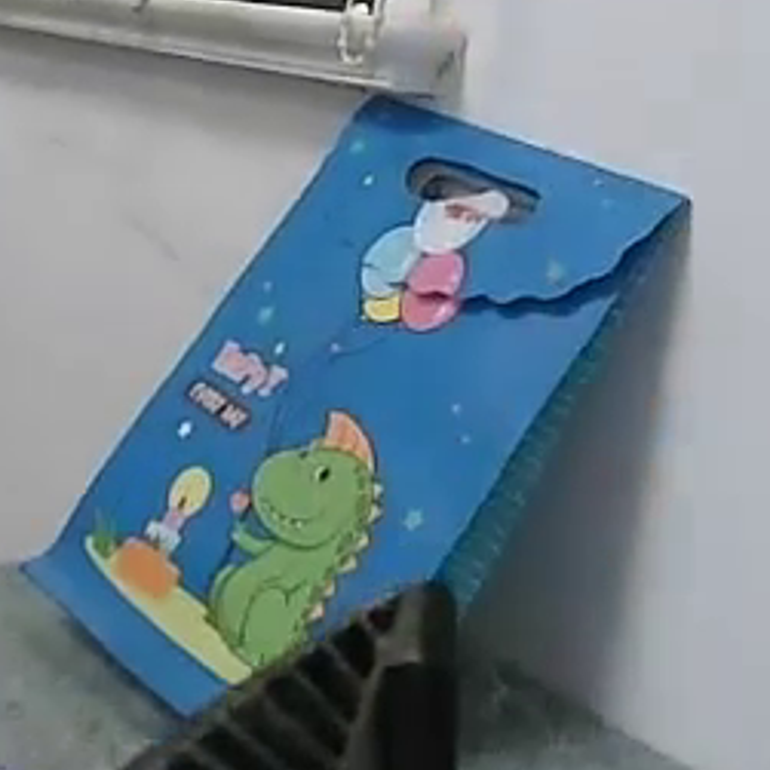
Determine the physical width of the bag at pixel (345, 446). A rough figure will do.
Answer: ~26 cm.
